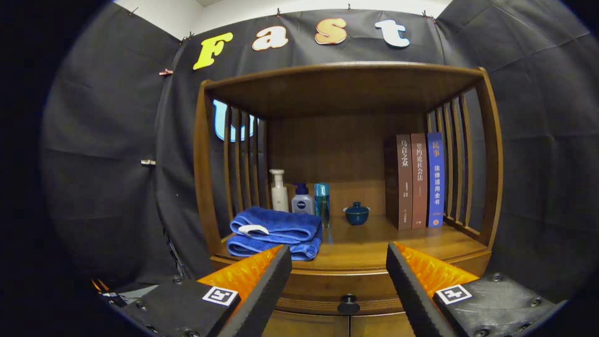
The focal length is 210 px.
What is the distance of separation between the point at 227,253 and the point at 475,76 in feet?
2.025

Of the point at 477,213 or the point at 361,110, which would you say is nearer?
the point at 361,110

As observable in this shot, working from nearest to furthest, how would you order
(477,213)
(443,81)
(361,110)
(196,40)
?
1. (443,81)
2. (361,110)
3. (477,213)
4. (196,40)

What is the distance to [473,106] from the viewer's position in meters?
0.697

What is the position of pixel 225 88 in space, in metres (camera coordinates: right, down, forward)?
(-0.153, -0.176, 0.359)

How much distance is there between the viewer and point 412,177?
0.425 meters

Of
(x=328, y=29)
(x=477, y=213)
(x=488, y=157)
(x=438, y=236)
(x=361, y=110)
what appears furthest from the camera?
(x=328, y=29)

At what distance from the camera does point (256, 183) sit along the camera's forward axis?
0.590 meters

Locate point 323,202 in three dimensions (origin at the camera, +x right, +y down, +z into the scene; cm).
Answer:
(5.8, 9.8, 50.6)

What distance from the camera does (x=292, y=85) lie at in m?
0.367

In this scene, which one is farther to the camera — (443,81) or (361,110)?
(361,110)

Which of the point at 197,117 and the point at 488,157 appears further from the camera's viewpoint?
the point at 197,117

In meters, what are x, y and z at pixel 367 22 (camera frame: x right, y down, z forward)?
(0.383, -1.101, 0.956)

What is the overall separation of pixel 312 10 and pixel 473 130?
1378mm

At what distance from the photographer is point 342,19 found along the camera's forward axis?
985mm

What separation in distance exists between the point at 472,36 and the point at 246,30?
4.783 feet

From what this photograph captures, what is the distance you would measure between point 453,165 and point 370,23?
47.86 inches

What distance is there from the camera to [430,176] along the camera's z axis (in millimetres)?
408

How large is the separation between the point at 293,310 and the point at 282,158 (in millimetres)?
508

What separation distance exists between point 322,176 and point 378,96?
1.080 ft

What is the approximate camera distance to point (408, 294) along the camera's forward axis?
7.6 centimetres

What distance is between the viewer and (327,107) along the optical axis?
1.745 ft

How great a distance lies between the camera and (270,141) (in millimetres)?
682
